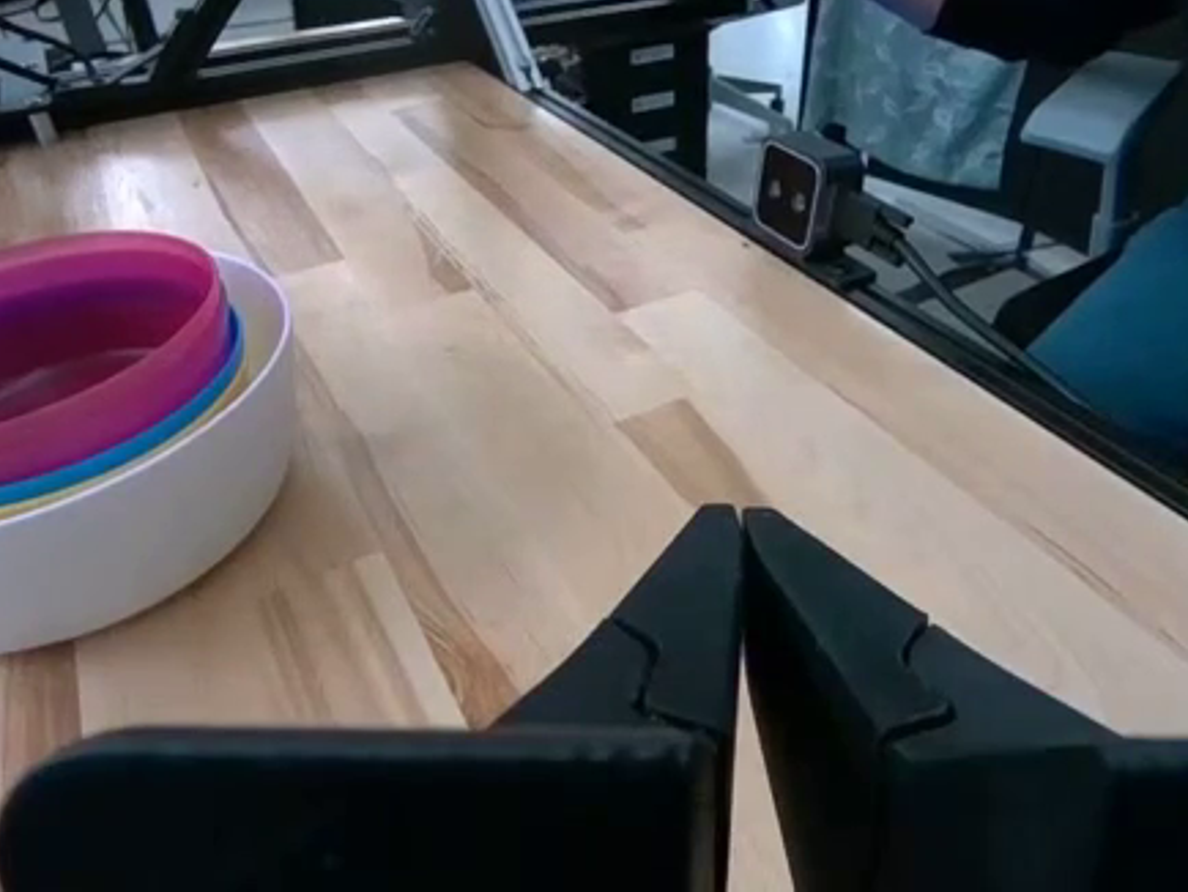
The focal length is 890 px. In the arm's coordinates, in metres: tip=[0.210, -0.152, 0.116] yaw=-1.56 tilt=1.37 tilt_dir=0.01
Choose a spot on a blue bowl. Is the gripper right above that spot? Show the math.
Blue bowl: pixel (58, 480)
Where the gripper would land: below the picture
Offset right in the picture ≈ -0.167 m
Offset up in the picture ≈ 0.102 m
Picture right, in the arm's axes = (cos(yaw), sin(yaw)) = (cos(-1.56), sin(-1.56)) = (0.011, -1.000)
Picture up, in the arm's axes = (-sin(yaw), cos(yaw)) = (1.000, 0.011)
Move = offset right × picture right + offset up × picture up = -0.167 × (0.011, -1.000) + 0.102 × (1.000, 0.011) = (0.100, 0.168) m
Goal = tip + move = (0.210, -0.152) + (0.100, 0.168) = (0.310, 0.016) m
Distance to move = √(0.100² + 0.168²) = 0.196 m
Lined up (within 0.02 m)? 0.196 ≥ 0.02, so no
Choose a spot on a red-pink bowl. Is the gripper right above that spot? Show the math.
Red-pink bowl: pixel (15, 357)
Where the gripper would land: below the picture
Offset right in the picture ≈ -0.238 m
Offset up in the picture ≈ 0.190 m
Picture right, in the arm's axes = (cos(yaw), sin(yaw)) = (cos(-1.56), sin(-1.56)) = (0.011, -1.000)
Picture up, in the arm's axes = (-sin(yaw), cos(yaw)) = (1.000, 0.011)
Move = offset right × picture right + offset up × picture up = -0.238 × (0.011, -1.000) + 0.190 × (1.000, 0.011) = (0.187, 0.240) m
Goal = tip + move = (0.210, -0.152) + (0.187, 0.240) = (0.397, 0.088) m
Distance to move = √(0.187² + 0.240²) = 0.304 m
Lined up (within 0.02 m)? 0.304 ≥ 0.02, so no
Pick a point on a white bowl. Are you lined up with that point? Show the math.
White bowl: pixel (9, 586)
Where the gripper would land: below the picture
Offset right in the picture ≈ -0.178 m
Offset up in the picture ≈ 0.086 m
Picture right, in the arm's axes = (cos(yaw), sin(yaw)) = (cos(-1.56), sin(-1.56)) = (0.011, -1.000)
Picture up, in the arm's axes = (-sin(yaw), cos(yaw)) = (1.000, 0.011)
Move = offset right × picture right + offset up × picture up = -0.178 × (0.011, -1.000) + 0.086 × (1.000, 0.011) = (0.084, 0.179) m
Goal = tip + move = (0.210, -0.152) + (0.084, 0.179) = (0.294, 0.027) m
Distance to move = √(0.084² + 0.179²) = 0.198 m
Lined up (within 0.02 m)? 0.198 ≥ 0.02, so no
